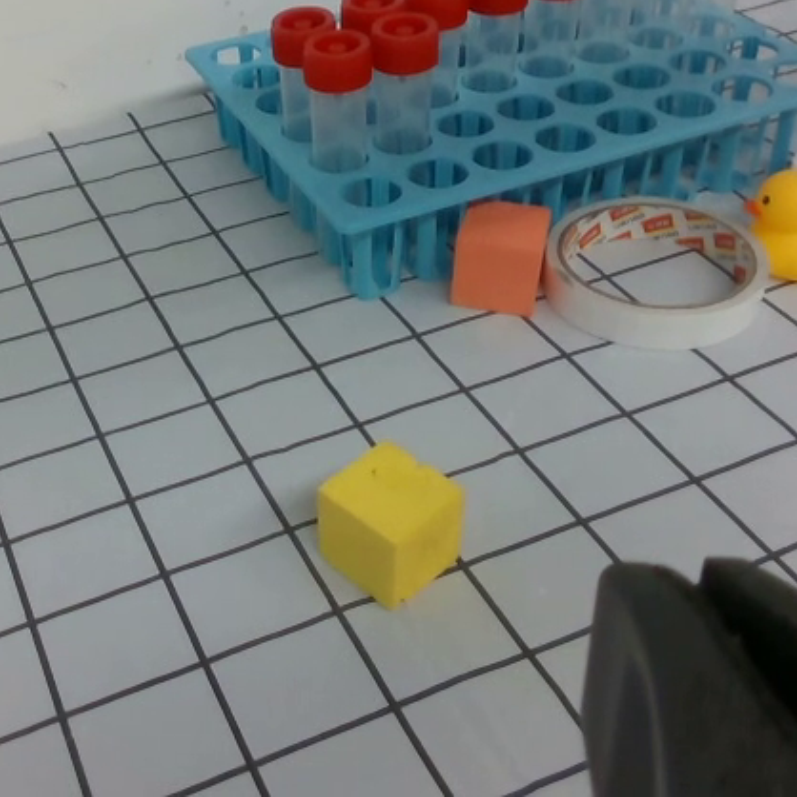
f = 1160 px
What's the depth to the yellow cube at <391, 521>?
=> 0.374 m
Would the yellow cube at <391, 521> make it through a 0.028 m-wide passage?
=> No
